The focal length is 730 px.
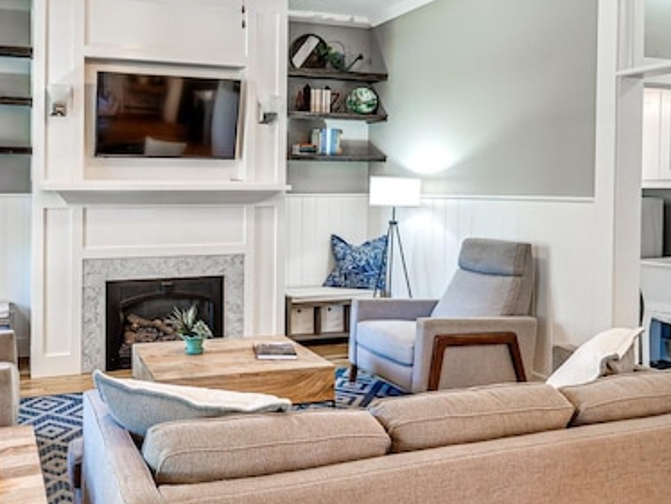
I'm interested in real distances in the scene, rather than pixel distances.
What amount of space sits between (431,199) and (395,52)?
134 cm

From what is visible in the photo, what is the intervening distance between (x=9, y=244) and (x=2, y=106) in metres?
1.00

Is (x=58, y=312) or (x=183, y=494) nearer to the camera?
(x=183, y=494)

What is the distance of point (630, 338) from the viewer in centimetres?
235

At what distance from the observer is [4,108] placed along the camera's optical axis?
17.1 ft

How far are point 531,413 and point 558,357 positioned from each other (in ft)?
7.11

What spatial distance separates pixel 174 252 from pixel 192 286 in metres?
0.29

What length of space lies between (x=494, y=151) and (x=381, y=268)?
1.60 metres

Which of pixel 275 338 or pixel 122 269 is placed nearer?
pixel 275 338

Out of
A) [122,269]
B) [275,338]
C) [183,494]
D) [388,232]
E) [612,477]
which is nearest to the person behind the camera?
[183,494]

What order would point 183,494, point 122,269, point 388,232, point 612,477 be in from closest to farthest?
point 183,494 < point 612,477 < point 122,269 < point 388,232

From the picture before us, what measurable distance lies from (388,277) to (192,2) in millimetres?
2660

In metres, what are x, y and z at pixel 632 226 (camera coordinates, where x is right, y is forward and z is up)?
(1.61, 4.02, 0.14)

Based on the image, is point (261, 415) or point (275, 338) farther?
point (275, 338)

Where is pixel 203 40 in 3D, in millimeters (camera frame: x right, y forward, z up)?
(-945, 5176, 1514)

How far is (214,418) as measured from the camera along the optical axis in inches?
67.9

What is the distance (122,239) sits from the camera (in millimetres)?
5089

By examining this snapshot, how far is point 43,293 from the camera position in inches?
191

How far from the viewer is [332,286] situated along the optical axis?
6131 mm

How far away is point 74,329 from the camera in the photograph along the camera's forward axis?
4.94 m

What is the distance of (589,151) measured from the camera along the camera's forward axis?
412 centimetres

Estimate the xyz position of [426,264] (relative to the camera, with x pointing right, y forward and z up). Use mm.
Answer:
(696, 5666, -96)

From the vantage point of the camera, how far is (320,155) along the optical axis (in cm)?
594
